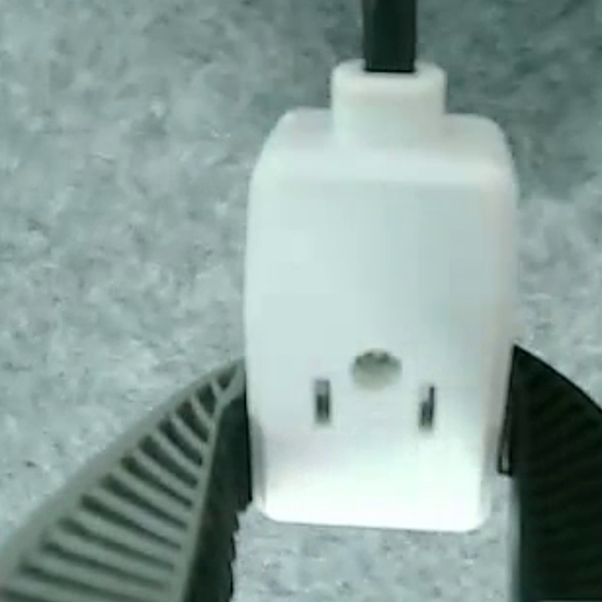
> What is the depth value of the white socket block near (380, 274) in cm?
10.3 cm
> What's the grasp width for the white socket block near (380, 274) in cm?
3.2 cm
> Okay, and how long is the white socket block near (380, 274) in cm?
5.8 cm
